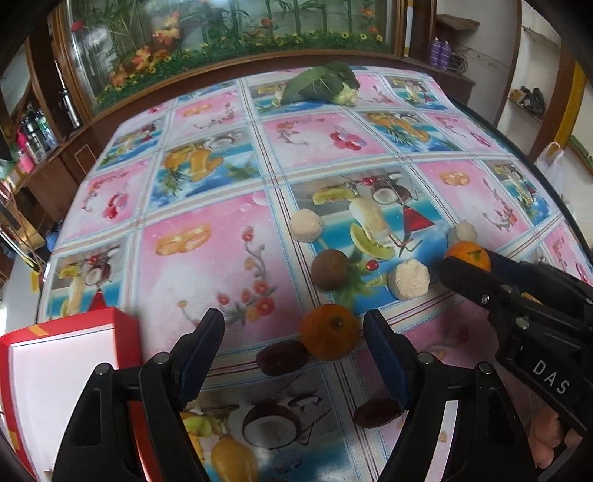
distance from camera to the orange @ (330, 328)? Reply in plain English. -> The distance from the camera to the orange @ (330, 328) is 0.107 metres.
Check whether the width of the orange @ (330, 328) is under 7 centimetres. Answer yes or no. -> yes
